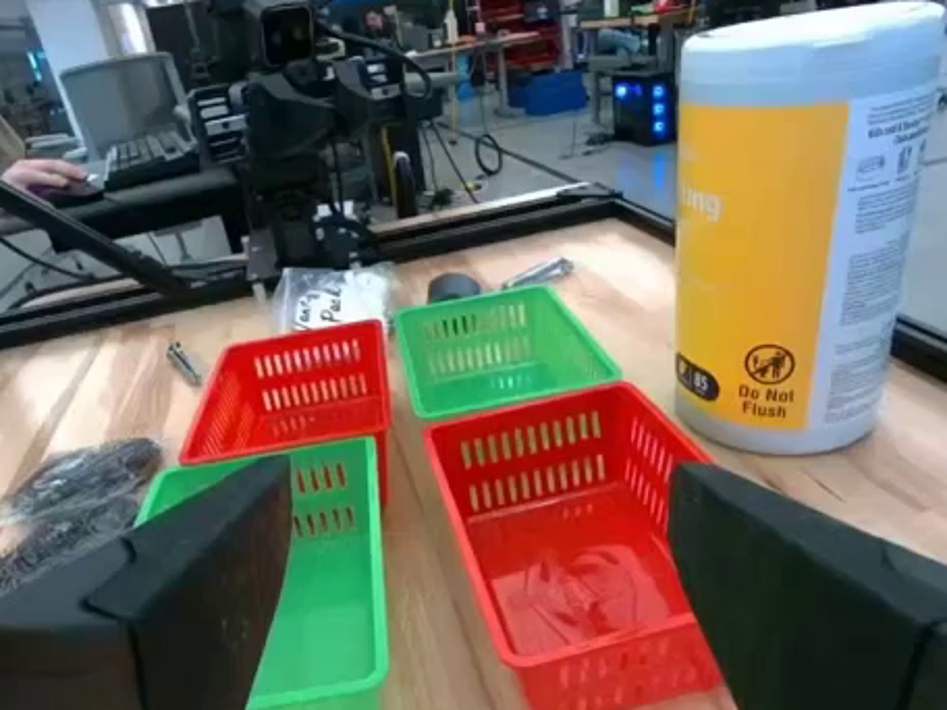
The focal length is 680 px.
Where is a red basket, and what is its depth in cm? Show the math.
Position in the image: (298, 391)
Endpoints: (212, 380), (389, 414)
Size in pixels = √((389 - 212)² + (414 - 380)²) = 180 px
True size ≈ 12.0 cm
Depth = focal length × true size / size in pixels = 680 × 12.0 / 180 = 45.3 cm
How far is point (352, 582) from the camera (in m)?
0.333
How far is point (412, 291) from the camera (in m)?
0.679
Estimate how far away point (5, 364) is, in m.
0.674
